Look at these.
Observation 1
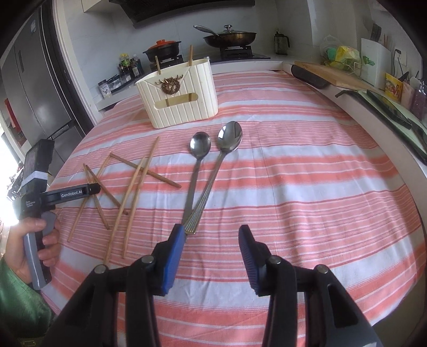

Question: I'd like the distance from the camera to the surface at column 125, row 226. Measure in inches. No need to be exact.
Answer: 8 in

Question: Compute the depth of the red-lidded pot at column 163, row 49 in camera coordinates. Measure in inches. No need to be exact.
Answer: 28 in

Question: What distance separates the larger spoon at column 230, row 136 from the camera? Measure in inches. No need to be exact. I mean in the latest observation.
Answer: 10 in

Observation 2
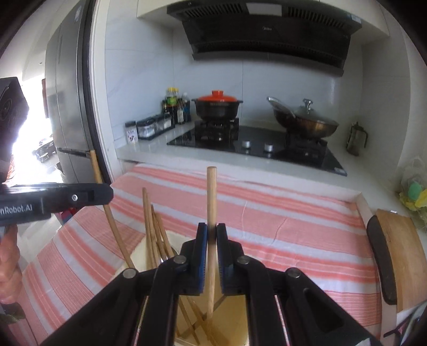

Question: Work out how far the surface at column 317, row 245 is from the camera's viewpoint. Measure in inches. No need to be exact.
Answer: 12 in

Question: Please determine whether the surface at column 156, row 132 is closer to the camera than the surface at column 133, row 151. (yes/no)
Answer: no

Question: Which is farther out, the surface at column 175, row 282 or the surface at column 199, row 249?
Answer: the surface at column 199, row 249

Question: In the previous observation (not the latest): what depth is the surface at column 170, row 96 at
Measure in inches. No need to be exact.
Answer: 12 in

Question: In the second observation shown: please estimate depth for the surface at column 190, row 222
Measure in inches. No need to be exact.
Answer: 15 in

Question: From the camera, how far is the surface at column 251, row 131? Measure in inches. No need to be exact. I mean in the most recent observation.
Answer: 33 in

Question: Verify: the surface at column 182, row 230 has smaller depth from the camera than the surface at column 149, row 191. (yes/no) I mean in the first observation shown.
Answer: yes

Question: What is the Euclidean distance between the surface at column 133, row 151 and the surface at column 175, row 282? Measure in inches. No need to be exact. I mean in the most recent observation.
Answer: 28 in

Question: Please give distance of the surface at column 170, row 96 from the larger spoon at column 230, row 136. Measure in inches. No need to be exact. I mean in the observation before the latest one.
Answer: 6 in

